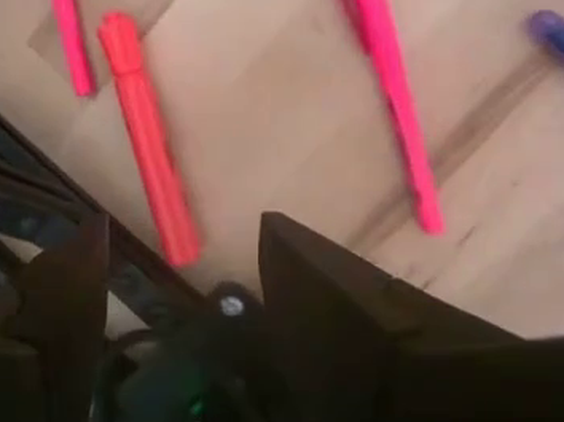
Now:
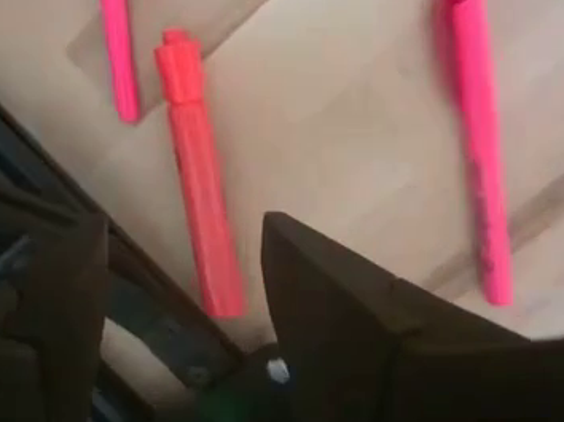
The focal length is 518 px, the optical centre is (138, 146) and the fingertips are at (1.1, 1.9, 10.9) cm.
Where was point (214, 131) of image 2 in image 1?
[156, 95]
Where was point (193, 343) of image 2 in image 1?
[153, 286]
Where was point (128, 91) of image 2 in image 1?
[80, 69]
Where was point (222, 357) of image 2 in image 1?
[182, 299]
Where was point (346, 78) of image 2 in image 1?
[267, 39]
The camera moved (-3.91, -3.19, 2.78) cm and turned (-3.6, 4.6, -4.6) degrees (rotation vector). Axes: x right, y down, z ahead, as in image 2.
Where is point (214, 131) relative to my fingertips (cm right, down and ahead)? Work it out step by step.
Match in image 1: (156, 95)
Lens distortion: small
Without the rotation = (156, 95) rotated by (3.6, -4.6, 4.6) degrees = (120, 62)
Parallax in x = 120 - 214 = -94 px
Pixels from centre = 120 - 138 = -18 px
Depth = (focal length * move right - pixels from centre * move ahead) / parallax = (518 * (-3.91) - (-18) * 2.78) / (-94) = (-2025.38 - (-50.04)) / (-94) = -1975.34 / (-94) = 21.0 cm
Right of the camera = (x - centre x) * depth / focal length = (214 - 138) * 21.0 / 518 = 3.1 cm
Down from the camera = (y - centre y) * depth / focal length = (131 - 146) * 21.0 / 518 = -0.6 cm
From the fingertips = (right, down, depth) - fingertips = (3.1, -0.6, 21.0) - (1.1, 1.9, 10.9) = (2.0, -2.5, 10.1) cm
If I closed now, would that point be between the fingertips? no
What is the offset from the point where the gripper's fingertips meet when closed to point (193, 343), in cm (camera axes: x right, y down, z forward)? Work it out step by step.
Match in image 1: (153, 286)
Lens distortion: small
Without the rotation = (153, 286) rotated by (3.6, -4.6, 4.6) degrees = (102, 251)
Parallax in y = 251 - 343 = -92 px
Pixels from centre = 251 - 146 = 105 px
Depth = (focal length * move down - pixels from centre * move ahead) / parallax = (518 * (-3.19) - 105 * 2.78) / (-92) = (-1652.42 - 291.9) / (-92) = -1944.32 / (-92) = 21.1 cm
Right of the camera = (x - centre x) * depth / focal length = (193 - 138) * 21.1 / 518 = 2.2 cm
Down from the camera = (y - centre y) * depth / focal length = (343 - 146) * 21.1 / 518 = 8.0 cm
From the fingertips = (right, down, depth) - fingertips = (2.2, 8.0, 21.1) - (1.1, 1.9, 10.9) = (1.1, 6.1, 10.2) cm
If I closed now, would that point be between the fingertips? no
